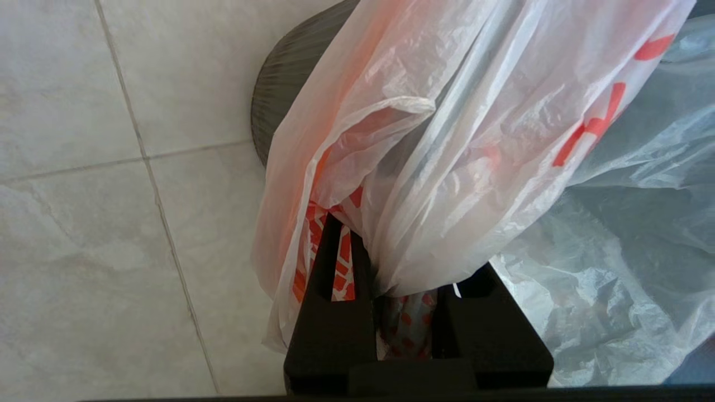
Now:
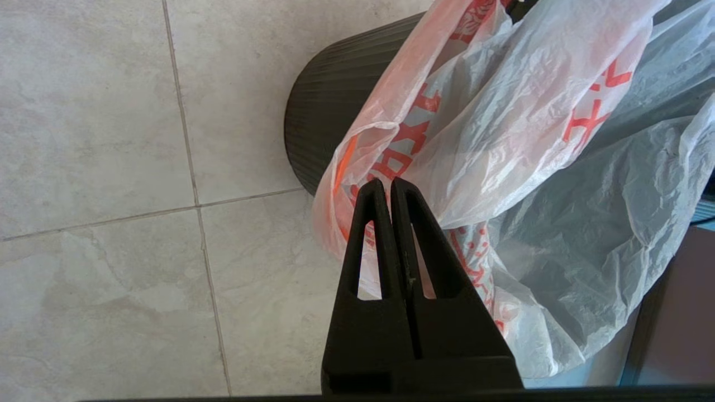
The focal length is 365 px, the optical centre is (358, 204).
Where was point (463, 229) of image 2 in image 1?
moved
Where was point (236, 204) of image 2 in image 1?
[187, 156]
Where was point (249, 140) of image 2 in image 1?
[195, 85]
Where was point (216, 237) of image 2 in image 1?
[170, 191]
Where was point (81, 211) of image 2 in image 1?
[16, 164]
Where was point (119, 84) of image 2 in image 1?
[36, 22]
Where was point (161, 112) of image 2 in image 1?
[90, 54]
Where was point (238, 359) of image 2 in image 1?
[210, 320]
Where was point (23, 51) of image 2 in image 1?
out of view
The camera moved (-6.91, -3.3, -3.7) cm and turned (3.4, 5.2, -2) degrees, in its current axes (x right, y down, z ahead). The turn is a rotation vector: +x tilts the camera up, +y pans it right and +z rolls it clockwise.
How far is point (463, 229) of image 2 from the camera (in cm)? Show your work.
Match in image 1: it moved, so can't triangulate
Depth ≈ 13.8 cm
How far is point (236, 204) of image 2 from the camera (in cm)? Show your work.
Match in image 1: (187, 156)
Lens distortion: small
Without the rotation = (187, 156) rotated by (-3.4, -5.2, 2) degrees = (148, 169)
Parallax in x = 148 − 236 = -88 px
Pixels from centre = 148 − 358 = -210 px
Depth = (focal length × move right − pixels from centre × move ahead) / parallax = (365 × (-6.91) − (-210) × (-3.7)) / (-88) = (-2522.15 − 777) / (-88) = -3299.15 / (-88) = 37.5 cm
